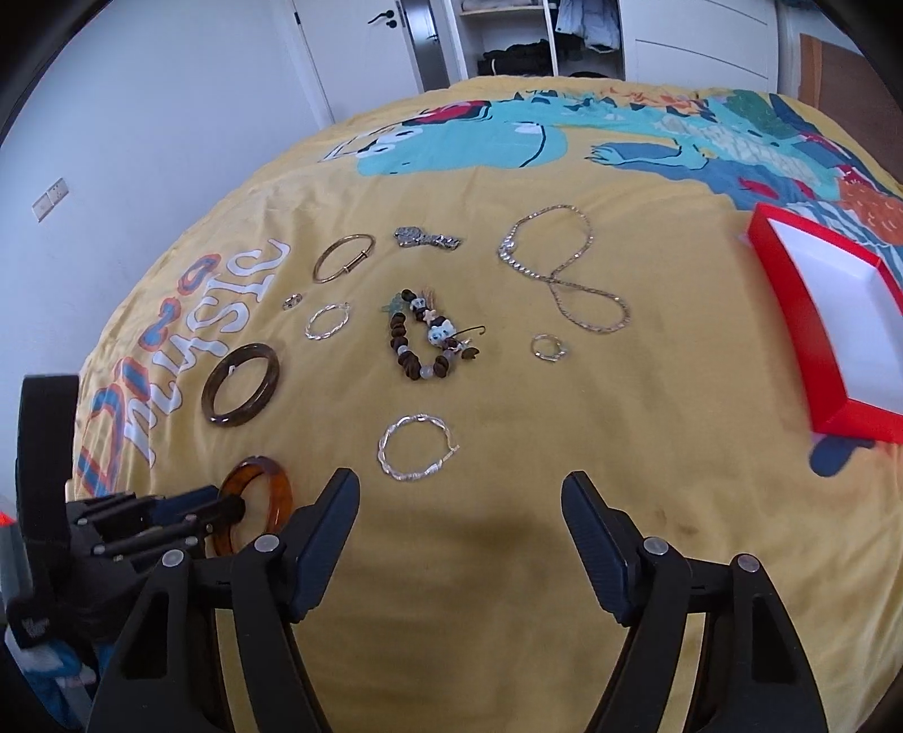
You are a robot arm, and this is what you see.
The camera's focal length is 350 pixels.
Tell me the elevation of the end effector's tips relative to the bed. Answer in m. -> The tips are 0.027 meters up.
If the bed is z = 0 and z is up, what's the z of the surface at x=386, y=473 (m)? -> It's 0.000 meters up.
